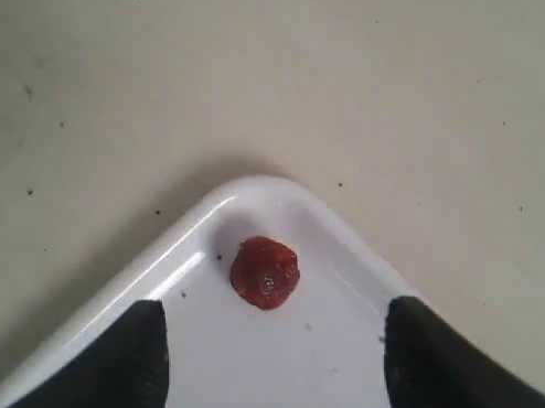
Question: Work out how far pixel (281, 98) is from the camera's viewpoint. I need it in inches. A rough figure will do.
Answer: 9 inches

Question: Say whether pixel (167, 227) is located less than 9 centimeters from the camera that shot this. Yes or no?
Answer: no

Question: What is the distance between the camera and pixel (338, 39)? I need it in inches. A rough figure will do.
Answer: 10 inches

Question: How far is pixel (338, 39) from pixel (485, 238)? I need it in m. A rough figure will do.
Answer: 0.11 meters

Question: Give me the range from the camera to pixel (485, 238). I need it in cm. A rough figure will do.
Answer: 22 centimeters

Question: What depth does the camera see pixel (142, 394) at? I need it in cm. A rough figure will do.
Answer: 10 centimeters

